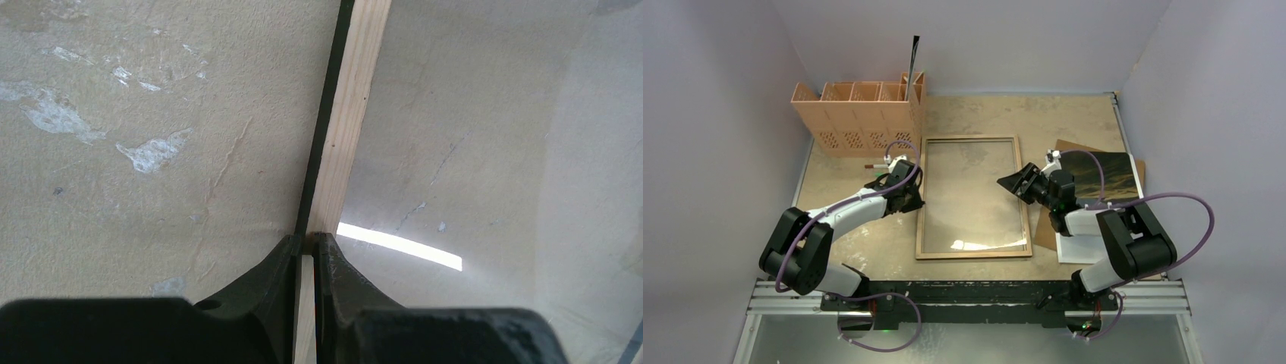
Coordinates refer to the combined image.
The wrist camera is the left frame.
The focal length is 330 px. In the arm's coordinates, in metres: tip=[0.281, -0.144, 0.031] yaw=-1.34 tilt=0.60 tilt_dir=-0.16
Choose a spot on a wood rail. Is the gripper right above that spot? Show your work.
Wood rail: pixel (344, 137)
Going straight down, the gripper lands at: (301, 224)
Error right in the picture ~ 0.014 m
Error up in the picture ~ 0.047 m
Picture right, in the arm's axes = (cos(yaw), sin(yaw)) = (cos(-1.34), sin(-1.34)) = (0.229, -0.973)
Picture up, in the arm's axes = (-sin(yaw), cos(yaw)) = (0.973, 0.229)
Move = error right * picture right + error up * picture up = 0.014 * (0.229, -0.973) + 0.047 * (0.973, 0.229) = (0.049, -0.003) m
Target = tip + move = (0.281, -0.144) + (0.049, -0.003) = (0.330, -0.147) m
Distance to move = sqrt(0.049**2 + (-0.003)**2) = 0.049 m
Lined up (within 0.02 m)? 0.049 >= 0.02, so no
